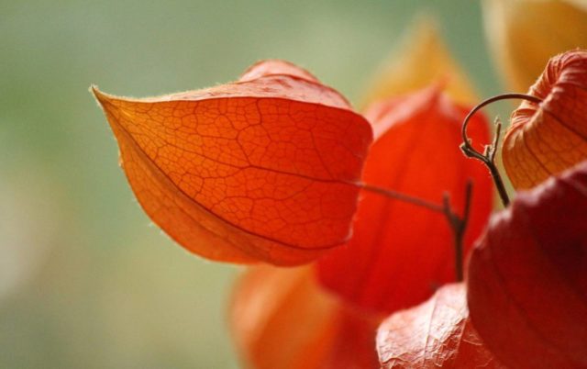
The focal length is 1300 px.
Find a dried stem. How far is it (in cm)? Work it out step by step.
Position in the image: (493, 146)
Opposite edges: (498, 95), (503, 205)
Size in the image = √((503 - 498)² + (205 - 95)²) = 110 px
Physical size ≈ 2.0 cm
Depth = focal length × physical size / size in the image = 1300 × 2.0 / 110 = 23.6 cm
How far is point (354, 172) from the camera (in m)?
0.257
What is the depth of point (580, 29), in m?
0.316
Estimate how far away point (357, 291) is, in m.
0.307
